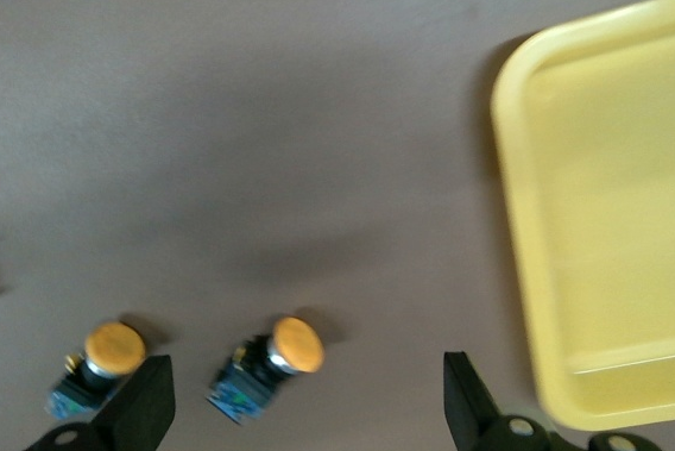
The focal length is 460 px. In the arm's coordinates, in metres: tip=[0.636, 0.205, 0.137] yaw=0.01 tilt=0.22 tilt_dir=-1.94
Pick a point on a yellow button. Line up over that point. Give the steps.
Yellow button: at (115, 346)
Spot straight below the gripper: (336, 220)
Error right in the image ≈ -0.151 m
Error up in the image ≈ -0.085 m
Image right, in the arm's axes = (cos(yaw), sin(yaw)) = (cos(0.01), sin(0.01)) = (1.000, 0.010)
Image up, in the arm's axes = (-sin(yaw), cos(yaw)) = (-0.010, 1.000)
Move = error right × image right + error up × image up = -0.151 × (1.000, 0.010) + (-0.085) × (-0.010, 1.000) = (-0.150, -0.087) m
Goal = tip + move = (0.636, 0.205) + (-0.150, -0.087) = (0.486, 0.118) m
Length of the move = √((-0.150)² + (-0.087)²) = 0.173 m
Already lined up (within 0.02 m)? 0.173 ≥ 0.02, so no
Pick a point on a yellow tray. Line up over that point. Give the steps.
Yellow tray: at (604, 104)
Spot straight below the gripper: (336, 220)
Error right in the image ≈ 0.155 m
Error up in the image ≈ 0.073 m
Image right, in the arm's axes = (cos(yaw), sin(yaw)) = (cos(0.01), sin(0.01)) = (1.000, 0.010)
Image up, in the arm's axes = (-sin(yaw), cos(yaw)) = (-0.010, 1.000)
Move = error right × image right + error up × image up = 0.155 × (1.000, 0.010) + 0.073 × (-0.010, 1.000) = (0.154, 0.075) m
Goal = tip + move = (0.636, 0.205) + (0.154, 0.075) = (0.790, 0.280) m
Length of the move = √(0.154² + 0.075²) = 0.171 m
Already lined up (within 0.02 m)? 0.171 ≥ 0.02, so no
